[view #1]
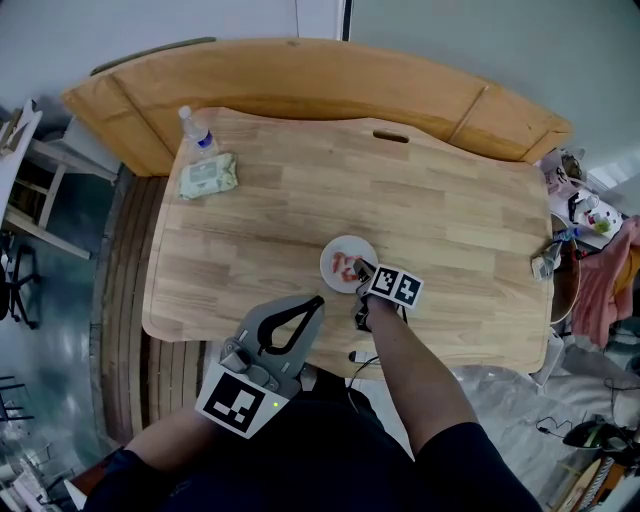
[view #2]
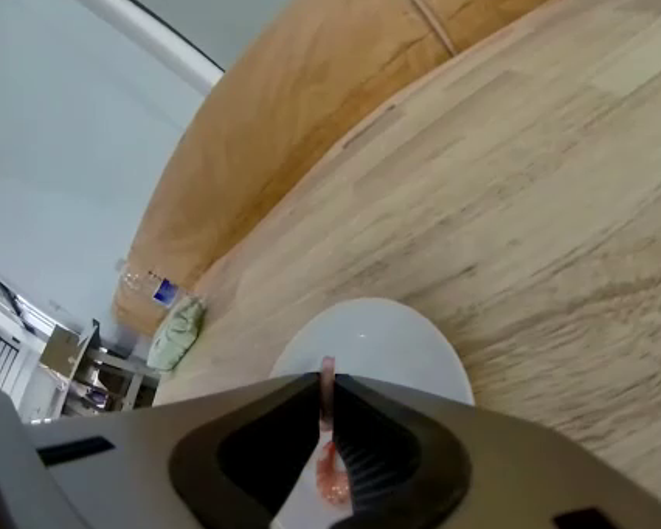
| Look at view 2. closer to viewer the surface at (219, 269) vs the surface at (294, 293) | the surface at (294, 293) |
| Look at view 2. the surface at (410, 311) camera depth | 0.127 metres |
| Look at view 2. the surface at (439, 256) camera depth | 0.149 metres |
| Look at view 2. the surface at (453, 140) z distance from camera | 0.197 metres |
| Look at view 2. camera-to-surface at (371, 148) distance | 0.321 metres |
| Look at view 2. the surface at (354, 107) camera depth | 0.426 metres |
